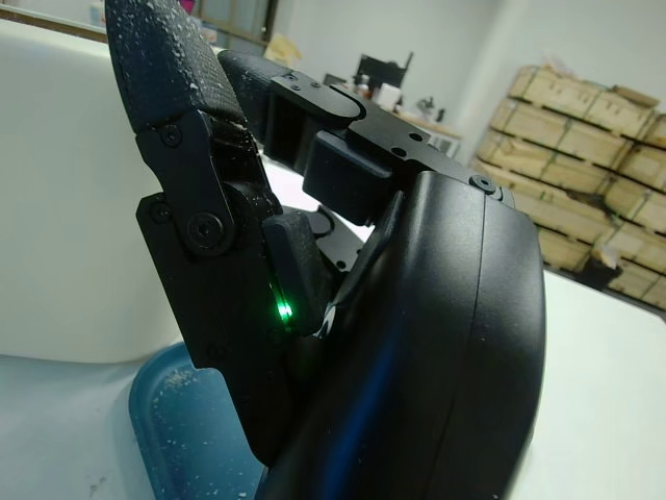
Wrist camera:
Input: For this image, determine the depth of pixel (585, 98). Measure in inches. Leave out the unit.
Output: 102.3
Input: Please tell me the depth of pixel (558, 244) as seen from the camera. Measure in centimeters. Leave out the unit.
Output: 273.2
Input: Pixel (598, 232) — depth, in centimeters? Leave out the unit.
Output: 258.2
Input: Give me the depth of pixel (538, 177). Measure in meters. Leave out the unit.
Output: 2.929
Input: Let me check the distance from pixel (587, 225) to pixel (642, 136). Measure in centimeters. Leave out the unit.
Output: 89.5
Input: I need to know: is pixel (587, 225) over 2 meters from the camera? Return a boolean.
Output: true
